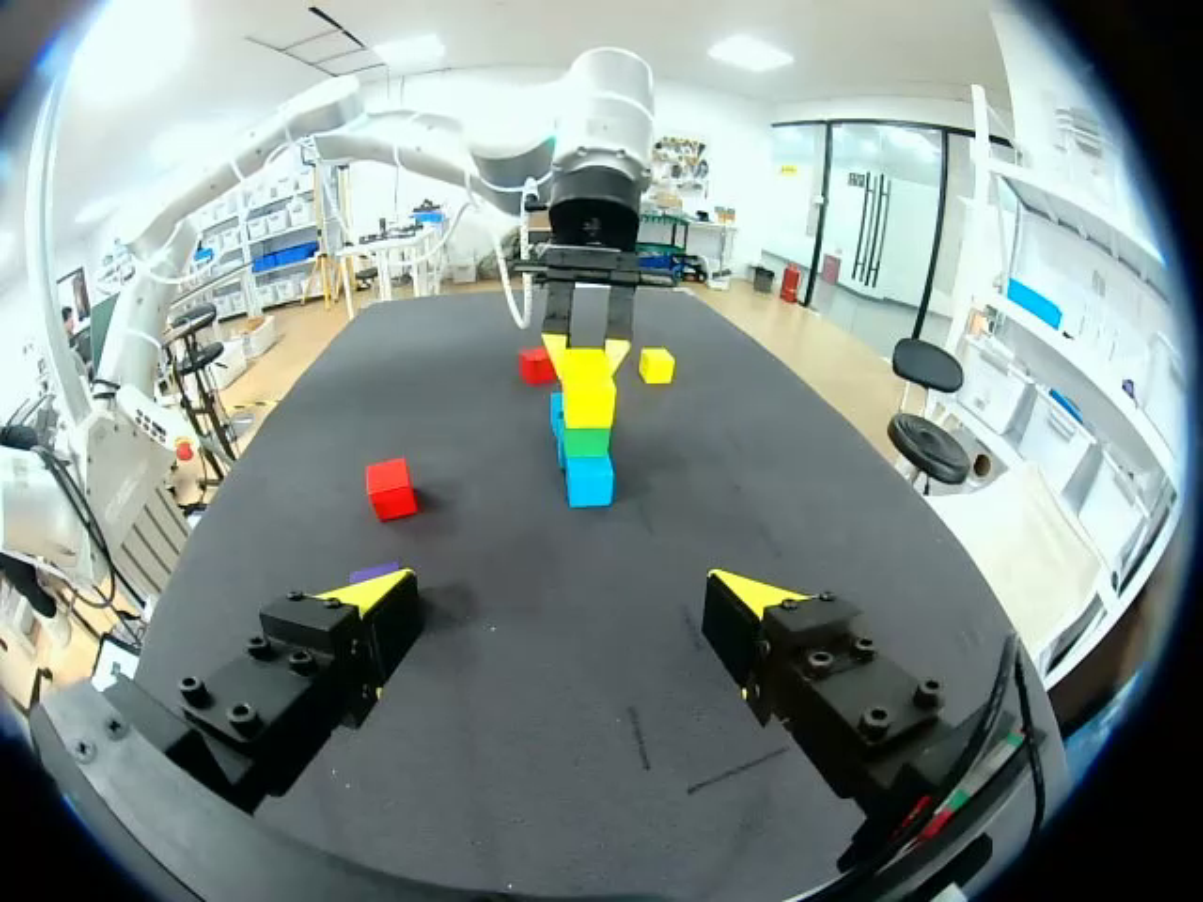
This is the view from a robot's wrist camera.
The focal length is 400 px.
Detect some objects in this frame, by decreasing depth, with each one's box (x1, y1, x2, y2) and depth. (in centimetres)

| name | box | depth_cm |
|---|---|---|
| white storage bin | [244, 316, 278, 359] | 239.2 |
| red cube | [519, 348, 556, 385] | 41.9 |
| blue cube | [566, 457, 615, 507] | 27.2 |
| green cube | [564, 428, 611, 459] | 26.5 |
| red cube | [367, 459, 417, 521] | 24.6 |

